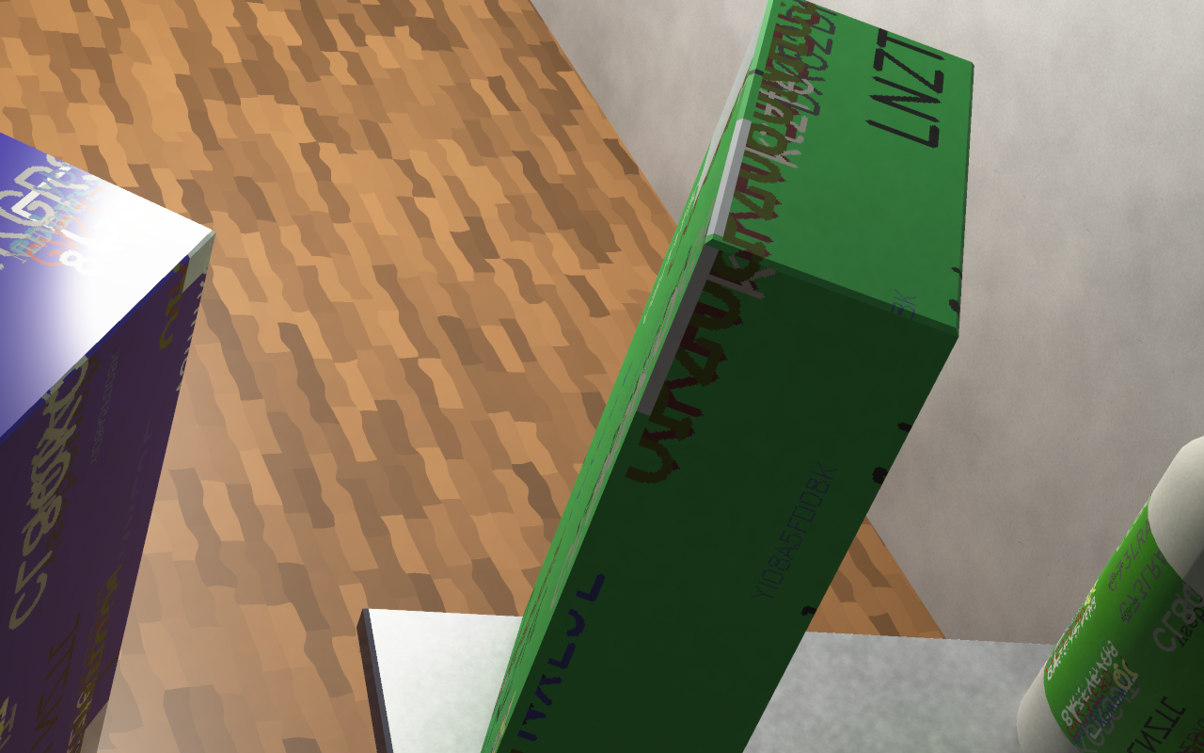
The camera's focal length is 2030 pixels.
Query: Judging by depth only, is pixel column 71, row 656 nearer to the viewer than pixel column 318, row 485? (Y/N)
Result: Y
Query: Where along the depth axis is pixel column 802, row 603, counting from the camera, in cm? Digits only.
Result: 31.7
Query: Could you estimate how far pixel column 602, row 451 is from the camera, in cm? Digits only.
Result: 35.8
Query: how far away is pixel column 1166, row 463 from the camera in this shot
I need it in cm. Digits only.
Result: 64.2
